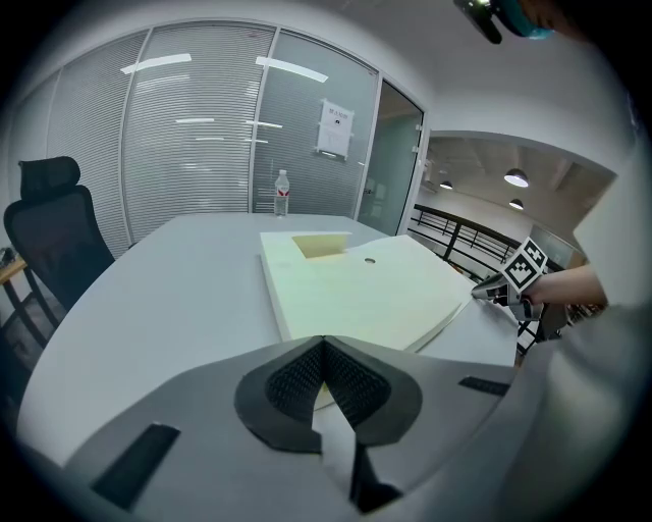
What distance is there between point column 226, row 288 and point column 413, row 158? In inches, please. 99.0 in
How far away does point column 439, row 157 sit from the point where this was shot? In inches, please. 118.6 in
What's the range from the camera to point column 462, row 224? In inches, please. 58.8 in
